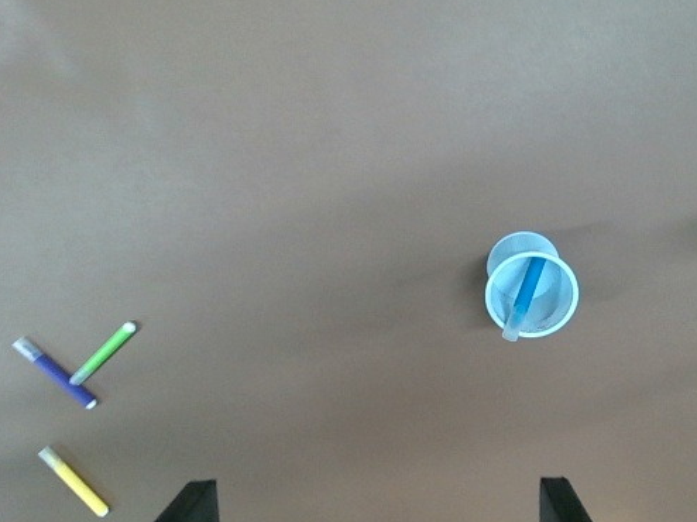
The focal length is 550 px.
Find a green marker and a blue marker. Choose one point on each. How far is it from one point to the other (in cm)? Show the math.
Green marker: at (127, 329), depth ≈ 70.0 cm
Blue marker: at (24, 346), depth ≈ 73.0 cm
Gap in the image plane ≈ 15.9 cm
Depth gap = 73.0 − 70.0 = 3.0 cm
Straight-line distance = √(gap in the image plane² + depth gap²) = √(15.9² + 3.0²) = 16.2 cm
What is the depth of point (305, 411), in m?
0.720
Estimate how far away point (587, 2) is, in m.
0.535
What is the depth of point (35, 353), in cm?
73.3
